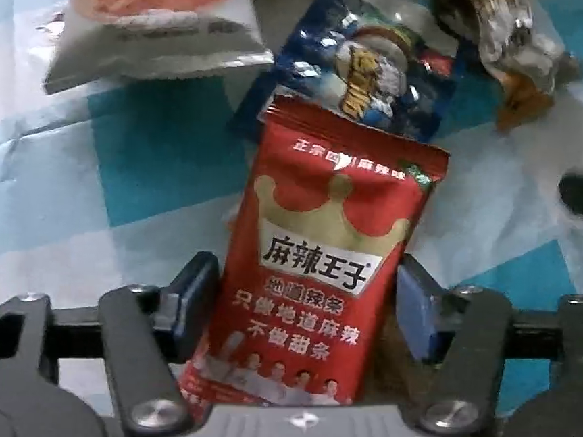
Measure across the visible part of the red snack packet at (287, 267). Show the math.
Physical size ~ 5.0 cm
Endpoints: (228, 246), (385, 302)
Size in the image = sqrt((385 - 228)**2 + (302 - 246)**2) = 167 px
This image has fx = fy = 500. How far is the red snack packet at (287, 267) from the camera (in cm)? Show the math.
Distance = focal length * physical size / size in the image = 500 * 5.0 / 167 = 15.0 cm
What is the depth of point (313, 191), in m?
0.15
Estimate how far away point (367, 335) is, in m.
0.14
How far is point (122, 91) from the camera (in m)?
0.19
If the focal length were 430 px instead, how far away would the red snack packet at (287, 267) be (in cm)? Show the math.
Distance = focal length * physical size / size in the image = 430 * 5.0 / 167 = 12.9 cm
